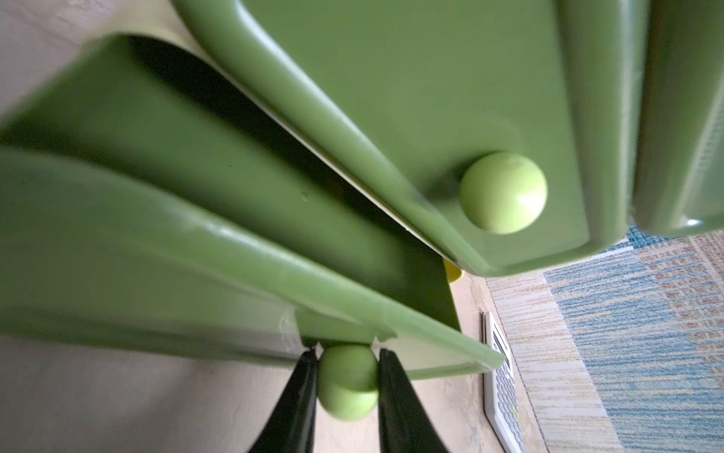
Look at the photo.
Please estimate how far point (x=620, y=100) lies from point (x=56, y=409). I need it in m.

Roughly 0.163 m

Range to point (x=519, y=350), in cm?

Roughly 53.8 cm

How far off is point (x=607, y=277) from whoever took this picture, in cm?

Roughly 47.3 cm

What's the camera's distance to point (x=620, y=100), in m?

Roughly 0.060 m

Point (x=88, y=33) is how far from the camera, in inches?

Roughly 4.3 in

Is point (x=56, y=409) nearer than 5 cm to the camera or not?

No

